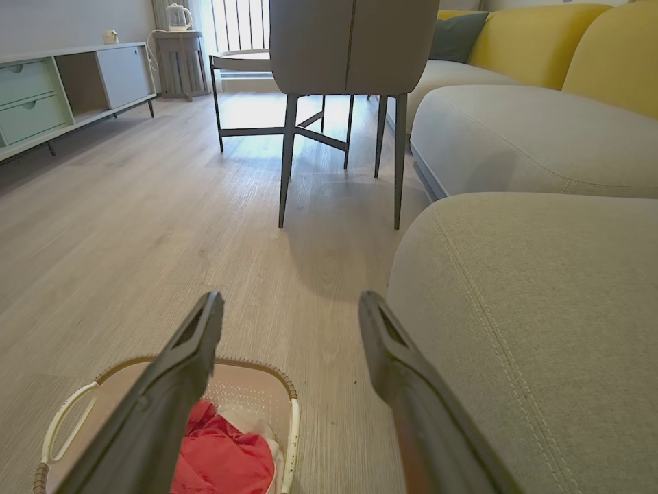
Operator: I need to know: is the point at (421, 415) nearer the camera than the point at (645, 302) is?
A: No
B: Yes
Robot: B
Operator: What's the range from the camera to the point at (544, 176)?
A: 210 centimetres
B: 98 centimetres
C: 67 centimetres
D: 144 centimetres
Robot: C
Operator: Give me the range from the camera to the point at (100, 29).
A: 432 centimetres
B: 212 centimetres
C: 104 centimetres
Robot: B
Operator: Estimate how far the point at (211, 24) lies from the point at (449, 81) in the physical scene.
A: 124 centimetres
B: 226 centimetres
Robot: B
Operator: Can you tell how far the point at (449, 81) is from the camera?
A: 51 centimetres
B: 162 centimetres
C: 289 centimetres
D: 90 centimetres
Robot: B
